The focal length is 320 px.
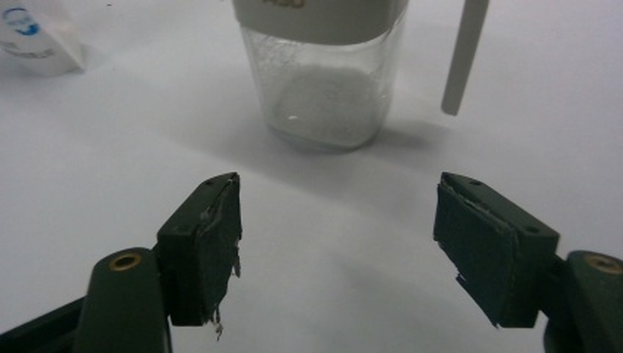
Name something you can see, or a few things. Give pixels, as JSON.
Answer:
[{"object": "white handle", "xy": [463, 59]}]

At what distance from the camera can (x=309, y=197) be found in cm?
16.8

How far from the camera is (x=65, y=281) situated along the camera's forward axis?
0.496 ft

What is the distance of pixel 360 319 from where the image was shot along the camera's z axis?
133mm

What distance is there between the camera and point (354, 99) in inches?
8.16

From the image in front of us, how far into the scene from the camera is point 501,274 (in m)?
0.070

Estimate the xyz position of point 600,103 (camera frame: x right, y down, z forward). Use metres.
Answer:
(0.174, -0.044, 0.191)

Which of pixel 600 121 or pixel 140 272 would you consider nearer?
pixel 140 272

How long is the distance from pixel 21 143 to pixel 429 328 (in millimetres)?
262

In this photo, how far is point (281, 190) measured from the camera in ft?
0.564

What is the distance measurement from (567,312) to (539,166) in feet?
0.441

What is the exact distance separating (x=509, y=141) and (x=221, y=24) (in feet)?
0.776

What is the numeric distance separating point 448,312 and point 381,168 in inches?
3.03

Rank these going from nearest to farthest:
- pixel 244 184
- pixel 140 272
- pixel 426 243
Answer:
pixel 140 272 → pixel 426 243 → pixel 244 184

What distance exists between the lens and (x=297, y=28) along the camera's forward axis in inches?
5.52

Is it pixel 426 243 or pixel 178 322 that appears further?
pixel 426 243

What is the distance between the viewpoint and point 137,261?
6.6 centimetres

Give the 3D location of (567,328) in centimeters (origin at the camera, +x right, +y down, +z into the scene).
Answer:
(4.9, 2.9, 6.0)
